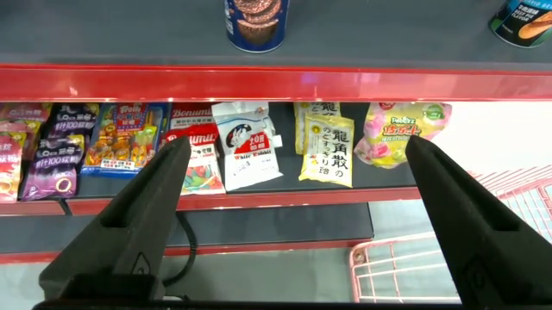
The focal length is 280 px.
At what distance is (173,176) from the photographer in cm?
10.5

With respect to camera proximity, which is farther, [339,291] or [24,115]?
[339,291]

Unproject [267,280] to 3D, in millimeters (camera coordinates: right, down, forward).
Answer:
(-29, 452, 1051)

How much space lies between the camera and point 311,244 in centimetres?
105.4

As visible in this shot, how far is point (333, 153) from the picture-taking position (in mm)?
724

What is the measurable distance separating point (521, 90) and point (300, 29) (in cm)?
29.9

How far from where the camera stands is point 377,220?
1.125 metres

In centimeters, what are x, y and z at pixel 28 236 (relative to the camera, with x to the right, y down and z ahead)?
(-84.9, 26.8, 97.9)

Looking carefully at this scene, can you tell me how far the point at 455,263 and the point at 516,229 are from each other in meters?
0.021

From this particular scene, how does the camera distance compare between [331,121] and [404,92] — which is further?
[331,121]

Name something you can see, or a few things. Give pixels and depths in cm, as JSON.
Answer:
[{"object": "cart", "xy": [405, 268], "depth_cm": 105.9}]

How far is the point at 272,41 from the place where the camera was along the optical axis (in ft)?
1.011

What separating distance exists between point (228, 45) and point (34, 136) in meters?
0.654

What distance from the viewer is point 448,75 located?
13.53 inches

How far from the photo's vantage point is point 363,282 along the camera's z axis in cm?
102.6

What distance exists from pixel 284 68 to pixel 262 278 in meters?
0.919

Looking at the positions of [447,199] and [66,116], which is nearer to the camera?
[447,199]

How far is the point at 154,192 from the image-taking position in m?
0.090
